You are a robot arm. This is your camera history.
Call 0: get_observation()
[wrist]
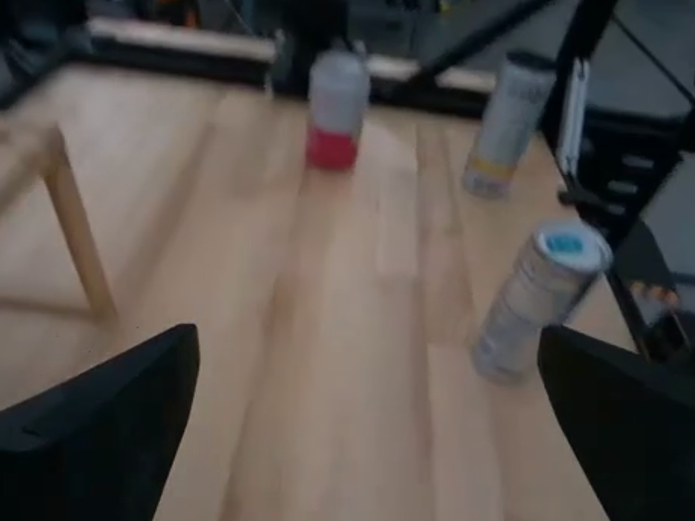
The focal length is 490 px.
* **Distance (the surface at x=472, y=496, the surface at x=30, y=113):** 26 inches
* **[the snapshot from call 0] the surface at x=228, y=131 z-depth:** 25 inches
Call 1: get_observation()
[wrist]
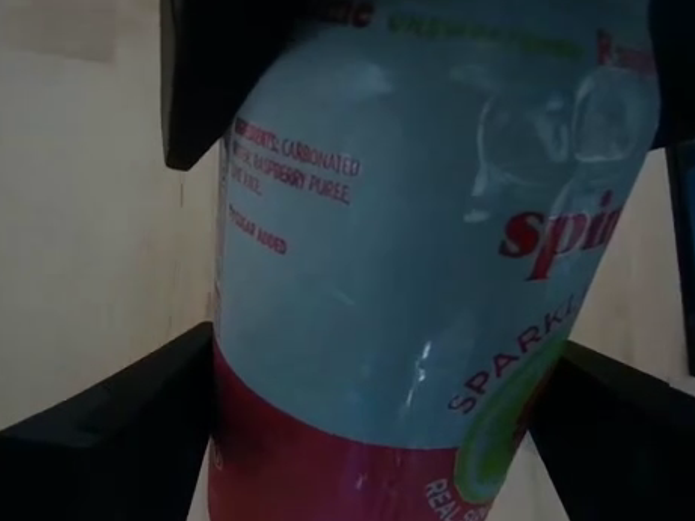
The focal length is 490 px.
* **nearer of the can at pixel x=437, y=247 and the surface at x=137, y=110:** the can at pixel x=437, y=247
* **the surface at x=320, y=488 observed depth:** 3 inches
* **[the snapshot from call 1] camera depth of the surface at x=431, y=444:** 3 inches
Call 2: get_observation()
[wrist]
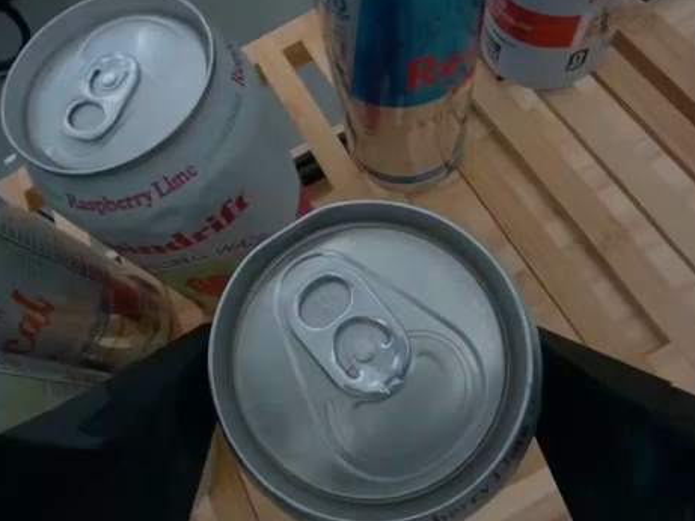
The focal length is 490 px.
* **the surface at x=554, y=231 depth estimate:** 8 inches
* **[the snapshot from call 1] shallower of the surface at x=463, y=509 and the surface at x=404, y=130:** the surface at x=404, y=130
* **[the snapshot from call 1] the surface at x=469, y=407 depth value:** 3 inches
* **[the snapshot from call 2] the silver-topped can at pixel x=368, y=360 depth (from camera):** 3 inches
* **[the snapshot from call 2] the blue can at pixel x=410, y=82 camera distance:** 6 inches
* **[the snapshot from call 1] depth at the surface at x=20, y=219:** 8 inches
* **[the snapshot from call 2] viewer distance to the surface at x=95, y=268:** 7 inches
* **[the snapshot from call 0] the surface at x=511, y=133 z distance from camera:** 21 inches
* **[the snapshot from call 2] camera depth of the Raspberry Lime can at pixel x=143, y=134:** 4 inches
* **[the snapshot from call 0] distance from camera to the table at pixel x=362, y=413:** 15 inches
